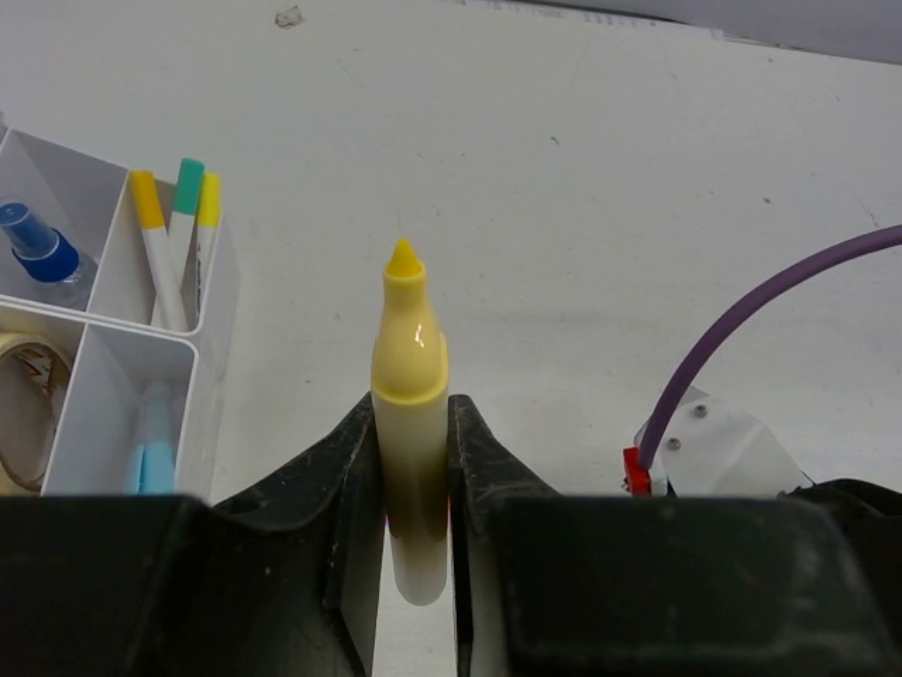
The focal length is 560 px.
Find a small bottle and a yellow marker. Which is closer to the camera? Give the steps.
Small bottle: at (64, 274), depth ≈ 26.6 cm
Yellow marker: at (409, 384), depth ≈ 10.5 cm
Comparison: 10.5 < 26.6
Closer: yellow marker
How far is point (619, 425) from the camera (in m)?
0.391
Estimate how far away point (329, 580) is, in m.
0.065
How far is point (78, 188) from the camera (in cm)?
31.4
